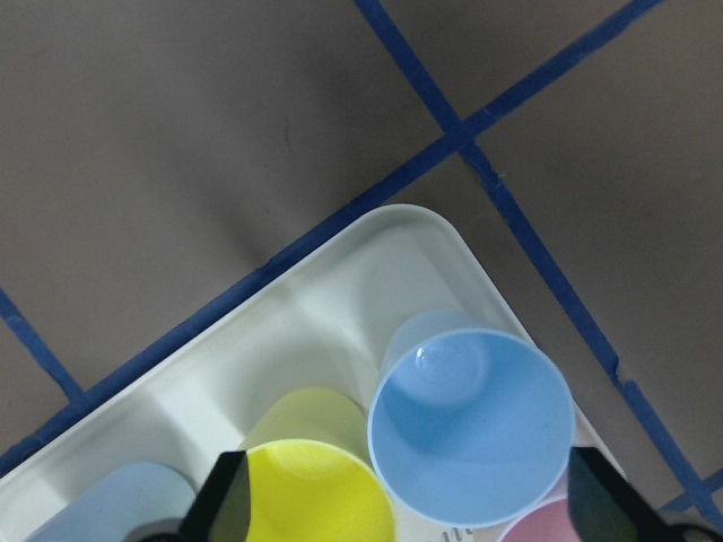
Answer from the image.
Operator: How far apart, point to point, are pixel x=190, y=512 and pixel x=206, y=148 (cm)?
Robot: 19.4 cm.
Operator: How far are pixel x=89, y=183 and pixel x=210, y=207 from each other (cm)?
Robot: 6.2 cm.
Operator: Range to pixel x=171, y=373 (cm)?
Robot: 27.7 cm.
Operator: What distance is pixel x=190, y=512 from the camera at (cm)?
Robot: 11.5 cm.
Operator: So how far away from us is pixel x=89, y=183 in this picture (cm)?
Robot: 26.6 cm.
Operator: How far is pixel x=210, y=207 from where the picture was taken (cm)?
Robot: 26.8 cm.
